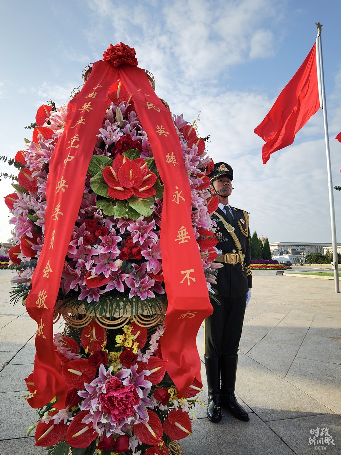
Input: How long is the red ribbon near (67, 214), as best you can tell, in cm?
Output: 159.5 cm.
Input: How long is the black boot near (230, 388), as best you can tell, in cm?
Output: 47.9 cm.
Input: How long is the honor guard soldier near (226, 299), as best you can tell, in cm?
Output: 198.4 cm.
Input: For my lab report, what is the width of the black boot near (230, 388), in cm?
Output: 9.8 cm.
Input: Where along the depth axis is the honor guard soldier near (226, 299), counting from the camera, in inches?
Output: 104.6 in.
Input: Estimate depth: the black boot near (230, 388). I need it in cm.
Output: 258.3 cm.
